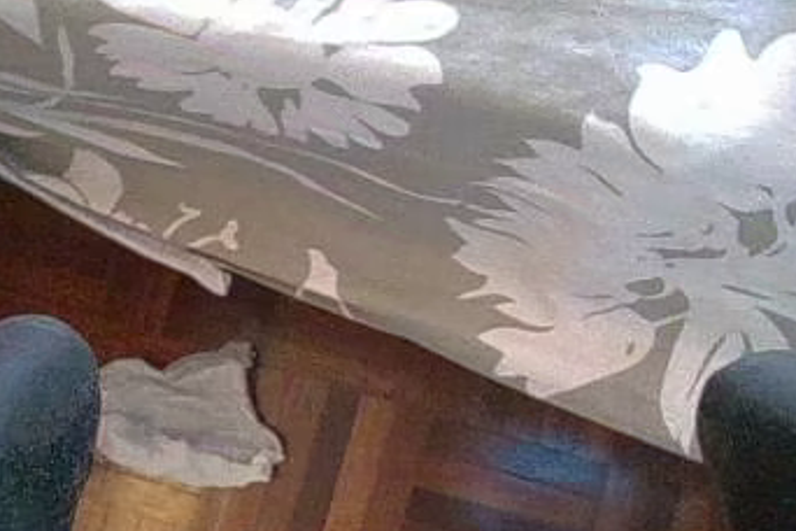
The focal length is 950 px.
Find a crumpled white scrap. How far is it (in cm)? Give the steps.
Pixel: (187, 418)
Edge pixels: (177, 362), (195, 485)
Size in the image = √((195 − 177)² + (485 − 362)²) = 124 px
Real size ≈ 8.8 cm
Depth = focal length × real size ÷ size in the image = 950 × 8.8 ÷ 124 = 67.4 cm
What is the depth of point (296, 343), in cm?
68.7
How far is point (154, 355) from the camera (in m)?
0.695
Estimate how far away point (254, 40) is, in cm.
27.3
